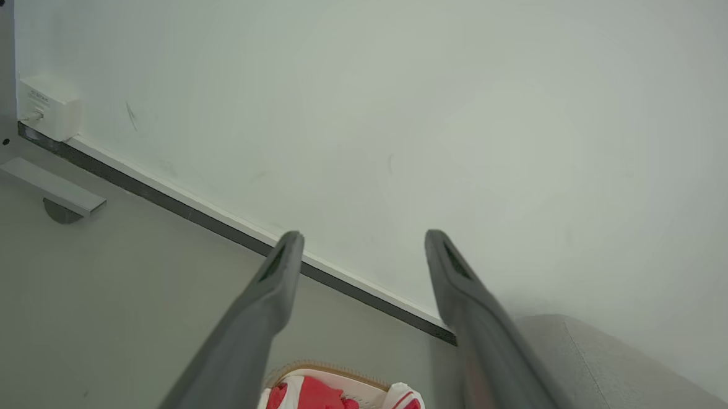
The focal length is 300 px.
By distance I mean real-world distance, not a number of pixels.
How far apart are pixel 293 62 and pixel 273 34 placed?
0.051 m

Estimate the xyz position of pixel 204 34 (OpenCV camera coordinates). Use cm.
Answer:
(-26.7, -28.5, 50.0)

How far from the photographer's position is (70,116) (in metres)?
0.554

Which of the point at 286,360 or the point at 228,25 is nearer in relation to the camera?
the point at 228,25

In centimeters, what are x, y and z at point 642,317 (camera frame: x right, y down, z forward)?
(73.3, 29.8, 77.0)

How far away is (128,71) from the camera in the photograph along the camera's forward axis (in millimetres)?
533

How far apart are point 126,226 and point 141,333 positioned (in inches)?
9.44

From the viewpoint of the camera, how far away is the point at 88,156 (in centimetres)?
60.9

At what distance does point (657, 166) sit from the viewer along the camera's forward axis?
1.862 ft

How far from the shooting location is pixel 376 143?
580 millimetres

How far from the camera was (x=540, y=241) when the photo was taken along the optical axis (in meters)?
0.670

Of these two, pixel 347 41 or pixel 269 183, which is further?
pixel 269 183

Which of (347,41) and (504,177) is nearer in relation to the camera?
(347,41)

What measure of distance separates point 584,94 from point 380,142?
0.354m

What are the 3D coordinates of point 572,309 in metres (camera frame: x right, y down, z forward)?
(0.537, 0.270, 0.768)

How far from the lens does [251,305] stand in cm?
7.5

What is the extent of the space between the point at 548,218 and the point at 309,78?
0.555m

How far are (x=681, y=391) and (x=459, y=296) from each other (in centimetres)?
82.8

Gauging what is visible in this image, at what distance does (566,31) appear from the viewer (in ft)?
1.546

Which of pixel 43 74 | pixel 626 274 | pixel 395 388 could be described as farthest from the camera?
pixel 626 274

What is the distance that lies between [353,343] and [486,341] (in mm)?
687

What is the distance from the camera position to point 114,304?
480mm

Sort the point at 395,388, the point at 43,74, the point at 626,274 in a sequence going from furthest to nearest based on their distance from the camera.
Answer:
the point at 626,274 → the point at 43,74 → the point at 395,388
